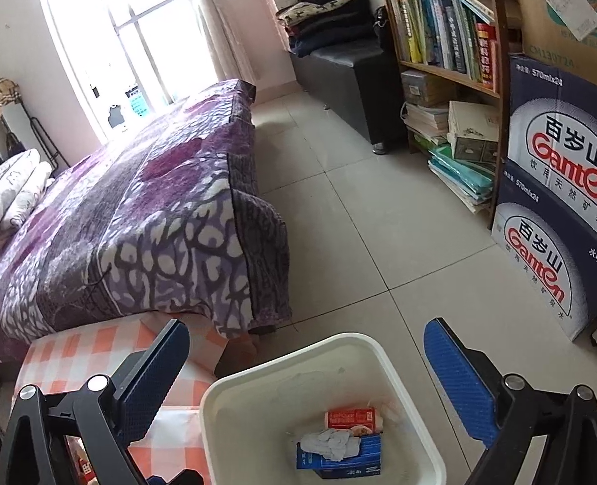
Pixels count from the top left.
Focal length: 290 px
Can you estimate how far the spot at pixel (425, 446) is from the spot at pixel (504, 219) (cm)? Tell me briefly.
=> Somewhere around 57.2 cm.
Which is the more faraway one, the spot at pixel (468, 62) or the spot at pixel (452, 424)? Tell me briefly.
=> Farther: the spot at pixel (468, 62)
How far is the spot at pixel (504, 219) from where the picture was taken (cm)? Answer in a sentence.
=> The depth is 56.0 cm.
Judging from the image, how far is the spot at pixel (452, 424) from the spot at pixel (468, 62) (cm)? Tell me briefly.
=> Around 78.4 cm, point to point.
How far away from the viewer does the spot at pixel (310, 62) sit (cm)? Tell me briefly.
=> About 135.7 cm.
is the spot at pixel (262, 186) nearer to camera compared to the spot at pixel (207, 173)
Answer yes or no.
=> no
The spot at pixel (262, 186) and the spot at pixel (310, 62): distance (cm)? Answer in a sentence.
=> It's about 79.7 cm.
